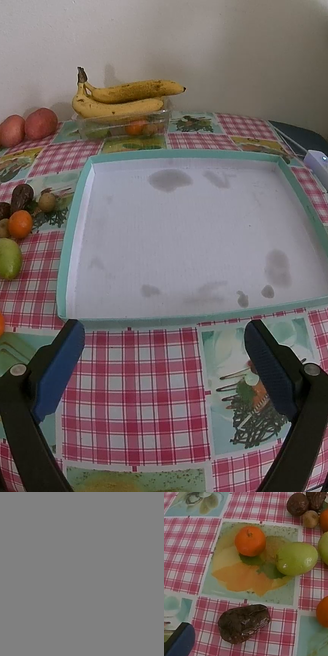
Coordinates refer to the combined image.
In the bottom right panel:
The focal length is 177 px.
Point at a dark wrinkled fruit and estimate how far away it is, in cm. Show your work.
Location: (244, 623)
Endpoints: (218, 630), (270, 616)
Apparent size = √((270 - 218)² + (630 - 616)²) = 54 px
Actual size ≈ 5.5 cm
Depth = focal length · actual size / apparent size = 177 · 5.5 / 54 = 18.0 cm
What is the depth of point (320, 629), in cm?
18.6
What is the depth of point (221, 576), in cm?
21.7
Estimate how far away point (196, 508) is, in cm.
27.1
